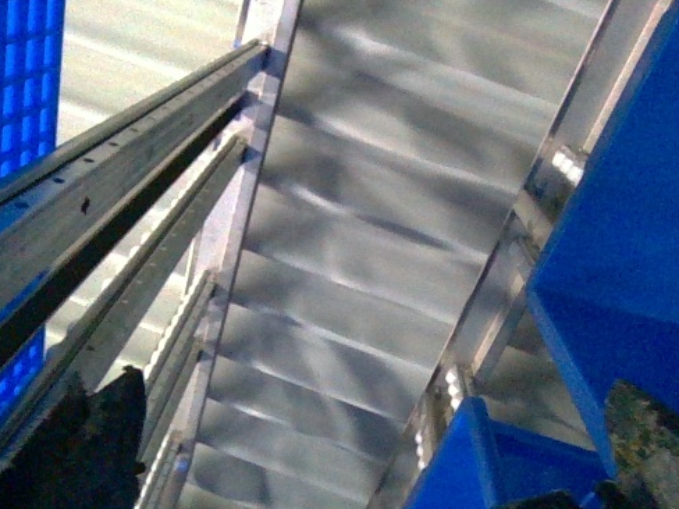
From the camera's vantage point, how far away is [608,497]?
0.312 feet

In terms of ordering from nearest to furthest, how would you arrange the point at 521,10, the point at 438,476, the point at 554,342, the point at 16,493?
the point at 16,493 < the point at 554,342 < the point at 438,476 < the point at 521,10

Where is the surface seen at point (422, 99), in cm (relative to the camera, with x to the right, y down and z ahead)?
(12.6, -23.7, 85.4)

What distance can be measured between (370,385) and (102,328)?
0.704 metres

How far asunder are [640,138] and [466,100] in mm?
482

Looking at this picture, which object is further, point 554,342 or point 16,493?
point 554,342

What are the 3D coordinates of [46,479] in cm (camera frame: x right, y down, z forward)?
(-3.8, 2.9, 7.0)

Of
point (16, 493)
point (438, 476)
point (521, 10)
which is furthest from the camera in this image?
point (521, 10)

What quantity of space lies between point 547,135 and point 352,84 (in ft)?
1.002

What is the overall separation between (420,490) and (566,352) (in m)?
0.296

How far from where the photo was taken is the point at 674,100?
374 millimetres

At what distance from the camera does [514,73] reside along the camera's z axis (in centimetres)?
82.4

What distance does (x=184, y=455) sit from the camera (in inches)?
43.05

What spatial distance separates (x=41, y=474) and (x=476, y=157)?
861mm

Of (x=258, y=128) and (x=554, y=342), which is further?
(x=258, y=128)

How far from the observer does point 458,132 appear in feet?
2.838

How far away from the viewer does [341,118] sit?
877mm

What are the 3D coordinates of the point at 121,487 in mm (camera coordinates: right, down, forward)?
(-33, 35, 82)

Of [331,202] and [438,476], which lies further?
[331,202]

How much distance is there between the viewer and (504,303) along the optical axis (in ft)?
3.064

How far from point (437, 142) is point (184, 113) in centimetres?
50.2

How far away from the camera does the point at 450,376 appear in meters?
0.972

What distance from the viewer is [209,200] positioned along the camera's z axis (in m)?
0.702
